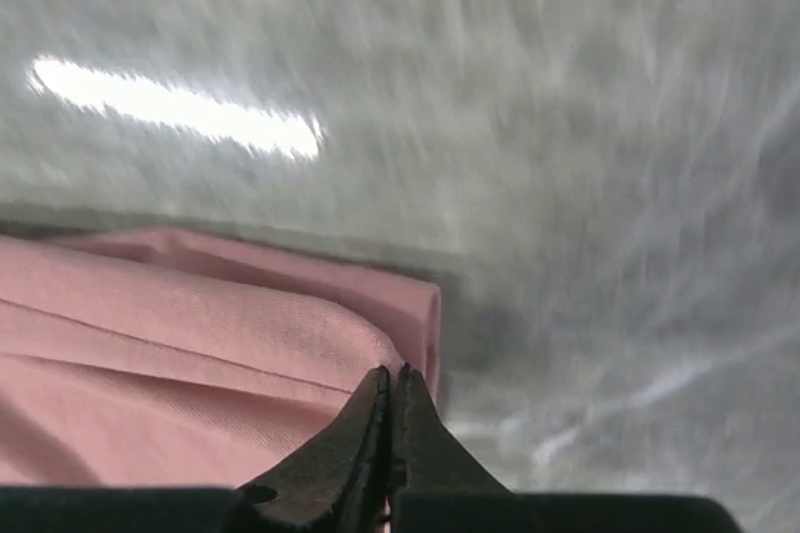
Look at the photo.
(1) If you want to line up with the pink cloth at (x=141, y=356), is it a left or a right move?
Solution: Left
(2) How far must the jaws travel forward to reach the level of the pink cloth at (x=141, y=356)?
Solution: ~0.020 m
